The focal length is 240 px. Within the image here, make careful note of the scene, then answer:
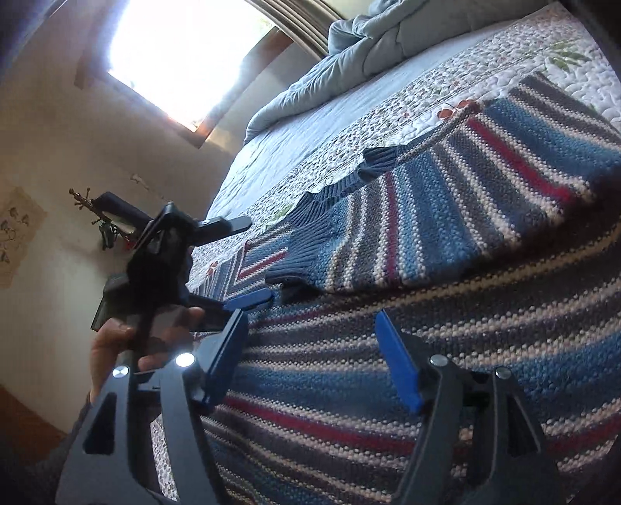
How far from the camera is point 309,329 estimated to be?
0.649 ft

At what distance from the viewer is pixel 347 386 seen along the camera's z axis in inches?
5.51

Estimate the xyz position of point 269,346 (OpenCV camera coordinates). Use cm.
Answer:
(-4.4, 9.2, 22.6)

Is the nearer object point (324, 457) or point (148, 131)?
point (324, 457)

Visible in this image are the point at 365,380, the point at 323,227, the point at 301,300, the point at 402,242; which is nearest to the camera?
the point at 365,380

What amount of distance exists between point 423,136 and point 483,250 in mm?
187

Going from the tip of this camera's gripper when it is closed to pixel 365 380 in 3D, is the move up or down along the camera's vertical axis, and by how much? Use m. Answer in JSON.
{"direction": "down", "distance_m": 0.042}

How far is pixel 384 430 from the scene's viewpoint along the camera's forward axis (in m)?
0.105

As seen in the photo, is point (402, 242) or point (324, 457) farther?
point (402, 242)

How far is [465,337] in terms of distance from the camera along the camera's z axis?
4.09 inches

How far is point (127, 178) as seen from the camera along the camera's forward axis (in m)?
2.011

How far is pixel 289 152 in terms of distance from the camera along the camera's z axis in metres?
0.727

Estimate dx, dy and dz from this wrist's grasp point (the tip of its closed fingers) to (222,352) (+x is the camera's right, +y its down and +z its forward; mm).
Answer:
(-38, 3, -43)

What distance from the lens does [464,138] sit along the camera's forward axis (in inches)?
6.73

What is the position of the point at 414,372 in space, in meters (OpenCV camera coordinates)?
(0.036, 0.041, 0.071)

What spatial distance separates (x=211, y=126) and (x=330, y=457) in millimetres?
2386

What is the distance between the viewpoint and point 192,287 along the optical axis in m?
0.639

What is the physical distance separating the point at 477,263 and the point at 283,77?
1.979 m

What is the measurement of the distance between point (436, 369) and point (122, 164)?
3125 millimetres

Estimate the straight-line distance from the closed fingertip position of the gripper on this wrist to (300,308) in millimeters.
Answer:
96

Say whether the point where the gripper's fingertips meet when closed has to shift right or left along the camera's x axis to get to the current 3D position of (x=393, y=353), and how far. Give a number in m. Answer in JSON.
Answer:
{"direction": "right", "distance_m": 0.033}

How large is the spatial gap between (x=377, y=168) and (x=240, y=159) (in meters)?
1.226

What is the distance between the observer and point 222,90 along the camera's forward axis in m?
1.593

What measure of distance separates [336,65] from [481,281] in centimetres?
80.5

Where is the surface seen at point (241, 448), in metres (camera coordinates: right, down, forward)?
(-0.071, 0.189, 0.170)

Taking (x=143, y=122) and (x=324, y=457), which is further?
(x=143, y=122)

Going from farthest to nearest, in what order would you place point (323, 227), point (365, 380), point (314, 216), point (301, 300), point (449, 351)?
1. point (314, 216)
2. point (323, 227)
3. point (301, 300)
4. point (365, 380)
5. point (449, 351)
